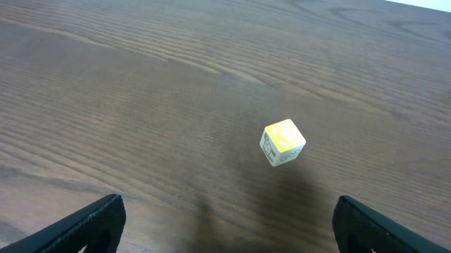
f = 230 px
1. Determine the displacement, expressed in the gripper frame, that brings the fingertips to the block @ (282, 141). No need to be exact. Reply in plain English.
The gripper should go 5 centimeters right, 3 centimeters down and 11 centimeters forward.
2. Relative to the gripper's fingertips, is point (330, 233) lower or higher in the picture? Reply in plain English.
Point (330, 233) is lower in the picture.
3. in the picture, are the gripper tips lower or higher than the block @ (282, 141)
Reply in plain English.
The gripper tips are lower in the picture.
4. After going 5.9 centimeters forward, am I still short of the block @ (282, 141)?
Yep.
